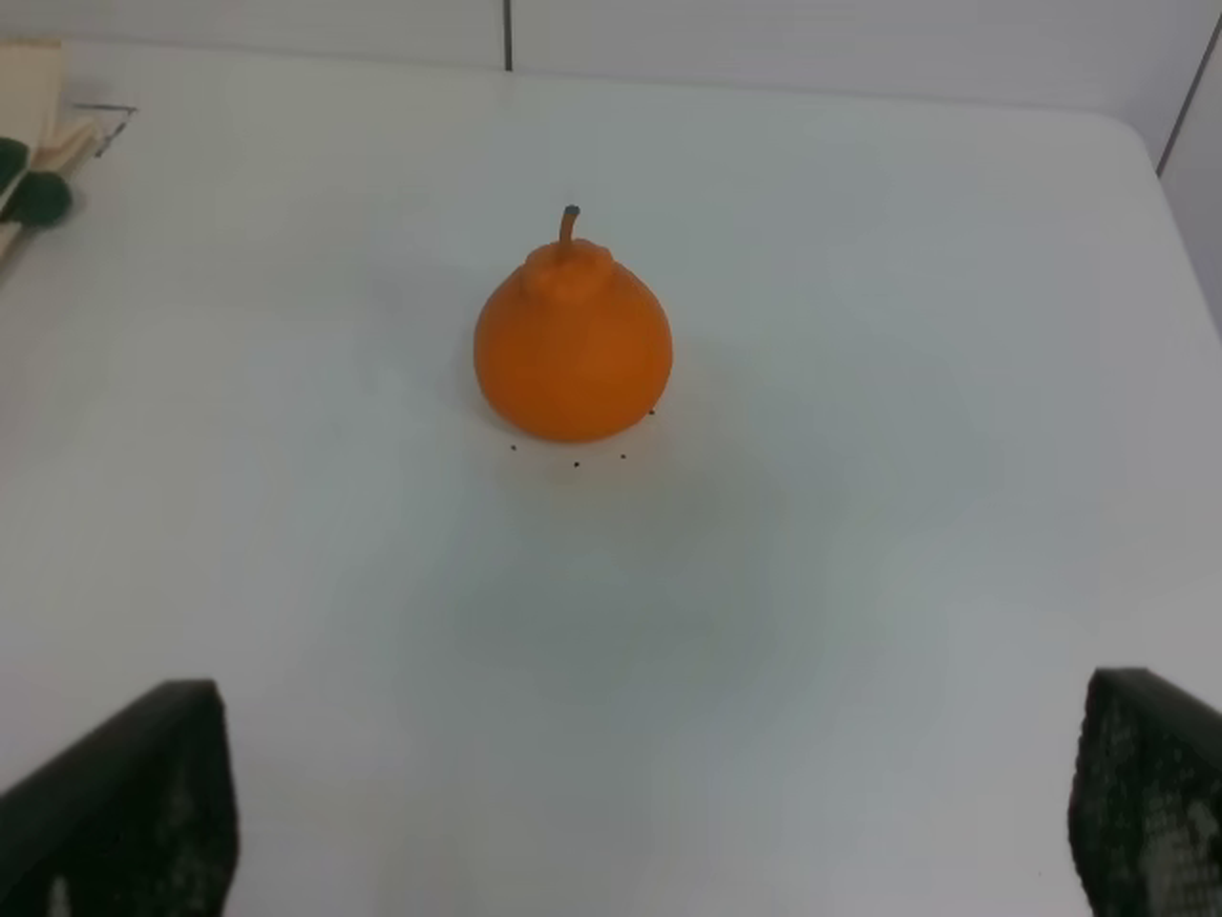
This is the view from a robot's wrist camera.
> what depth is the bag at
613 mm
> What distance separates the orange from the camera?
463 mm
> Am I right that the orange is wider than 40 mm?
Yes
